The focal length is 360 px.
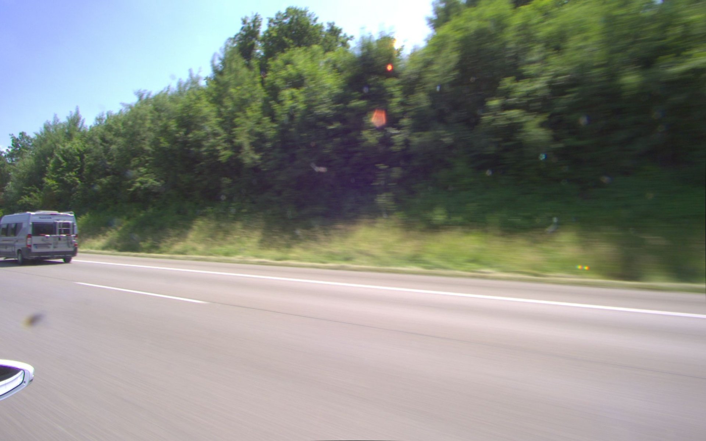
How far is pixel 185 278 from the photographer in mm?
11571

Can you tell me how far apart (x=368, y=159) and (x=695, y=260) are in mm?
16195

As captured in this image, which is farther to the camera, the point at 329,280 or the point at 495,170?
the point at 495,170

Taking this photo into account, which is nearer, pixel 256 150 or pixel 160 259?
pixel 160 259

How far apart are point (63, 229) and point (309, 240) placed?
468 inches

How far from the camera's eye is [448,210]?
731 inches

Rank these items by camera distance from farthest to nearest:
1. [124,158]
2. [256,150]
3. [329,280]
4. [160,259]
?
1. [124,158]
2. [256,150]
3. [160,259]
4. [329,280]

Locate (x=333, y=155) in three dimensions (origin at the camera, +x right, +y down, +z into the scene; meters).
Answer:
(-1.26, -4.34, 22.74)

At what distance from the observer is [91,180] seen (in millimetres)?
45493

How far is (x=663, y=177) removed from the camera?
15.0m

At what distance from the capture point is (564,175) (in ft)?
57.4

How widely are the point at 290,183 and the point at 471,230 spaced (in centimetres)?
1412

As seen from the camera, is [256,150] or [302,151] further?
[256,150]

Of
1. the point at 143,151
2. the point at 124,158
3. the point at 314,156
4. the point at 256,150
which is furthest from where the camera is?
the point at 124,158

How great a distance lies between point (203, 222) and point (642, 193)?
26.8 meters

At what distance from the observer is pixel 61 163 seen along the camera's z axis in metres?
49.5

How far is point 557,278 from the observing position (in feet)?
40.5

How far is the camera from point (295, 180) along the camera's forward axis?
2519 cm

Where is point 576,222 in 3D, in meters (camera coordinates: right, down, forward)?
(9.31, -0.19, 15.09)

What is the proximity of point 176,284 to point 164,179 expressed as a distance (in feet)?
112

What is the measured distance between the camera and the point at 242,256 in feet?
66.4

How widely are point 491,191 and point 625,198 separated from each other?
6.01m

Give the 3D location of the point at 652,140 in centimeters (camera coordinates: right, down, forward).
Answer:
(1270, -354, 1535)
